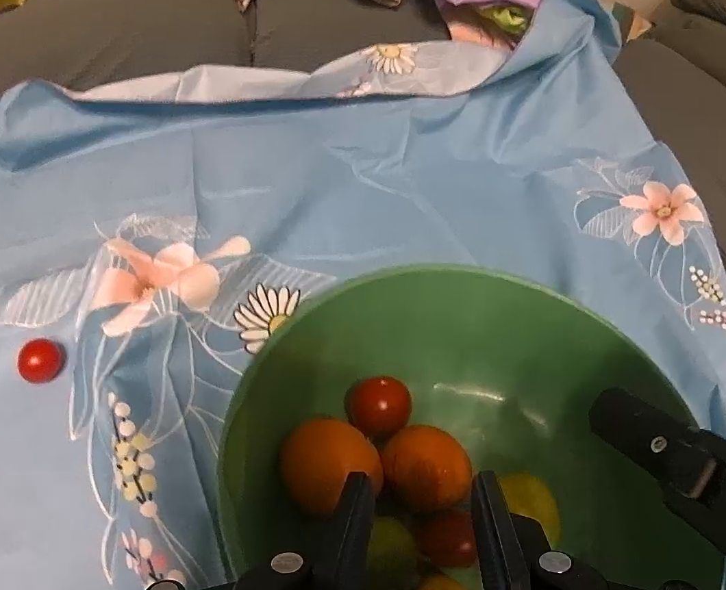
Question: camera to the green bowl @ 431,271 distance pls
(Use "can't see it" if it's out of view.)
Answer: 7.7 in, roughly.

Question: Can you estimate how far point 288,424 is from the blue floral cloth @ 362,178? (Use "can't see it" if it's out of view.)
Answer: My estimate is 11.0 in.

Question: How far back from point 395,484 is point 441,351 along the optical axis?
Answer: Around 2.1 in, I think.

